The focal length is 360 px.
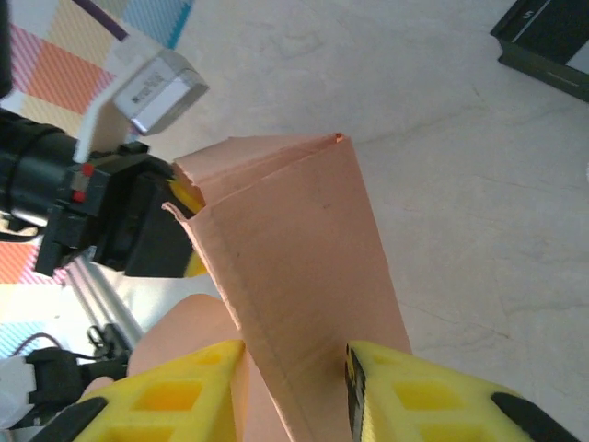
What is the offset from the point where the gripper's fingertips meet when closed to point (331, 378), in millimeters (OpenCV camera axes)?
(10, 8, 6)

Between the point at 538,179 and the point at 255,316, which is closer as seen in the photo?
the point at 255,316

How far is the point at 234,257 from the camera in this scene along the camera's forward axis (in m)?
0.079

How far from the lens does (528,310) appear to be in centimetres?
26.0

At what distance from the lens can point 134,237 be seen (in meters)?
0.207

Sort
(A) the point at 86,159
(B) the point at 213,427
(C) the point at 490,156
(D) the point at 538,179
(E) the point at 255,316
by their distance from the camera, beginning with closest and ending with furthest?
1. (B) the point at 213,427
2. (E) the point at 255,316
3. (A) the point at 86,159
4. (D) the point at 538,179
5. (C) the point at 490,156

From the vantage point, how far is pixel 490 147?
29.3 cm

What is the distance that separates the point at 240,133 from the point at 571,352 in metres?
0.408

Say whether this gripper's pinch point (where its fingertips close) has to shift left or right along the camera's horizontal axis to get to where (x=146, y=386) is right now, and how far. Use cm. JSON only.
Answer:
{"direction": "left", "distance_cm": 2.9}

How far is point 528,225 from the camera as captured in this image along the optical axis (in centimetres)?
26.9

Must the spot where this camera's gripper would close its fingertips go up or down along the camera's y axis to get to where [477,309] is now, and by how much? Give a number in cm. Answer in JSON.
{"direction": "down", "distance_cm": 3.3}

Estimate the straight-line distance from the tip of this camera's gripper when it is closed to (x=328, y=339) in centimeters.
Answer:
1.0

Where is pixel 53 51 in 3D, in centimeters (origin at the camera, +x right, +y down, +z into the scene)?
(-37.2, -26.9, 56.3)

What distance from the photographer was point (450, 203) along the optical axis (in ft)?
1.002

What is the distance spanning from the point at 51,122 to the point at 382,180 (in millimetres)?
568

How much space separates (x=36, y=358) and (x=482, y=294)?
1.637 feet

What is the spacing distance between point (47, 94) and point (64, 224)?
0.538 meters

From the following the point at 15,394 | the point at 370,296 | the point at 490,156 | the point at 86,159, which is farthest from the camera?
the point at 15,394

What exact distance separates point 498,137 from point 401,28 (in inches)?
6.14

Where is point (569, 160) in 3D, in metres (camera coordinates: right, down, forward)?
(0.203, -0.045, 0.260)

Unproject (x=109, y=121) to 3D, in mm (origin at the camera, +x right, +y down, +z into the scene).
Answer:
(-98, -55, 194)

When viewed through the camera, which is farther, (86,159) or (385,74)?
(385,74)

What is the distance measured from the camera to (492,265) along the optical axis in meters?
0.279

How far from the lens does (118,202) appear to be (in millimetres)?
198

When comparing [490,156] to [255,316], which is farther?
[490,156]

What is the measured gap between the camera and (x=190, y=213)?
0.203 meters

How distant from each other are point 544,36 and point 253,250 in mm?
282
